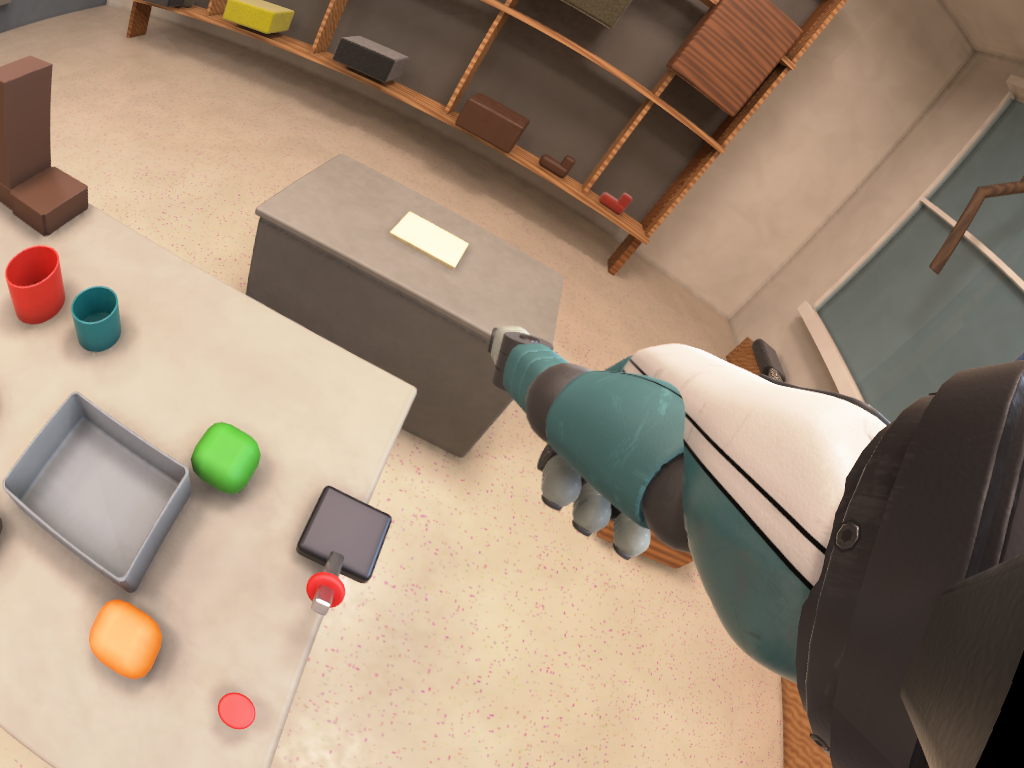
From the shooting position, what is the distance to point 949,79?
7.440 feet

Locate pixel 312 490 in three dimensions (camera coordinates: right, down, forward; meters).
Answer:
(-0.266, 0.142, 0.581)

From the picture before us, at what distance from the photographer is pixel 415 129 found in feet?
11.889

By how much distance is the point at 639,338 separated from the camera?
3203 mm

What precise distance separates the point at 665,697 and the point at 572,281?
259.1cm

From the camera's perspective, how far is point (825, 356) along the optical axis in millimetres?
2875

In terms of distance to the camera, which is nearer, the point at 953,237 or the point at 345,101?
the point at 953,237

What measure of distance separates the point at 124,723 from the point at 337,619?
1003mm

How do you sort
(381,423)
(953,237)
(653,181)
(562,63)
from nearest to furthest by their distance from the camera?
1. (381,423)
2. (953,237)
3. (562,63)
4. (653,181)

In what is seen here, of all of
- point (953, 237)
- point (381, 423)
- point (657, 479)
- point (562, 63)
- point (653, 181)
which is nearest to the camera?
point (657, 479)

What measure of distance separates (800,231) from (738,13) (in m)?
2.346

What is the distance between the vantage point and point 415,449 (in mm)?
1744

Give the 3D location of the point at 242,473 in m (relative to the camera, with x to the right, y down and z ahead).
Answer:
(-0.322, 0.107, 0.495)

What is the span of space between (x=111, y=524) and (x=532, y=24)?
3.157 meters

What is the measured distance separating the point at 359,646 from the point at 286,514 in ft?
2.981

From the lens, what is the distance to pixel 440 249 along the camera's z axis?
148.4 centimetres

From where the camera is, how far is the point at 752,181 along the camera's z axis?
3537 mm

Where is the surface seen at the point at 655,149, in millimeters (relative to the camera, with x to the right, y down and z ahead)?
(1049, -1714, 3056)

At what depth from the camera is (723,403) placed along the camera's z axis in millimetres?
80

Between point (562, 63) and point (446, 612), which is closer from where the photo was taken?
point (446, 612)

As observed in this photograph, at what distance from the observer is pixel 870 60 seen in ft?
8.153

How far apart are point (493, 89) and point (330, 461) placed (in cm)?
323.2

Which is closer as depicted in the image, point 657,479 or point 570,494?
point 657,479
